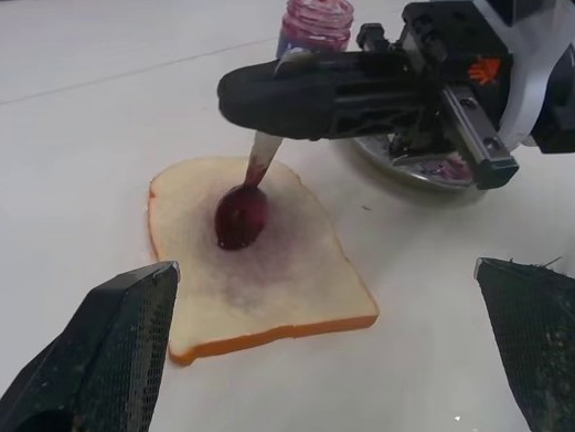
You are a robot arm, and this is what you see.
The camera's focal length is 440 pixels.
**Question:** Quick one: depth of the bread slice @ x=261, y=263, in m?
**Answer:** 0.231

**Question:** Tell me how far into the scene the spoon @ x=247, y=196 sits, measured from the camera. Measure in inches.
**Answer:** 9.0

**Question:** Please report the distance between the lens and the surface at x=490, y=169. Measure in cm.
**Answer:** 13.9

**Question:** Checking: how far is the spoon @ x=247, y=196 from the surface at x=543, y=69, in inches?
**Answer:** 5.5

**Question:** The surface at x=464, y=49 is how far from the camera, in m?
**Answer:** 0.153

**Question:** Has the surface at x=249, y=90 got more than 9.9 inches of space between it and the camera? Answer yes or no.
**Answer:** No

